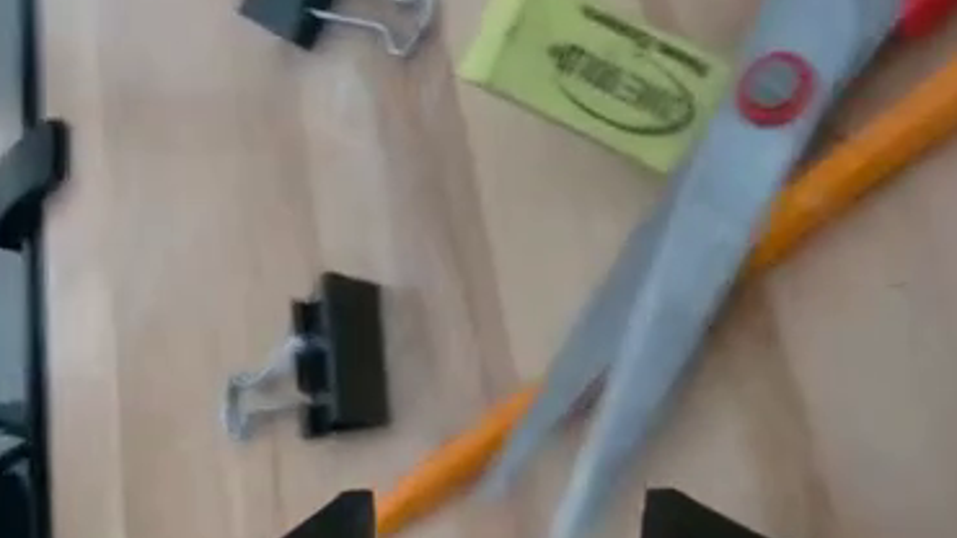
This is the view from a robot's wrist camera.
If the goal is to get the red-handled scissors at pixel 704,301 nearer the photo's vertical midline, should I tap its right or left side?
A: left B: right
B
If the robot must leave behind whichever item appears nearer the bottom of the photo, which of the red-handled scissors at pixel 704,301 or the orange pencil at pixel 834,159 does it take?
A: the orange pencil B: the red-handled scissors
A
Counting pixel columns from the left edge, does the red-handled scissors at pixel 704,301 come before the middle column?
A: no B: yes
A
If a horizontal line swept down the image from its top edge, which would it touch first, the red-handled scissors at pixel 704,301 or the orange pencil at pixel 834,159?
A: the red-handled scissors B: the orange pencil
B
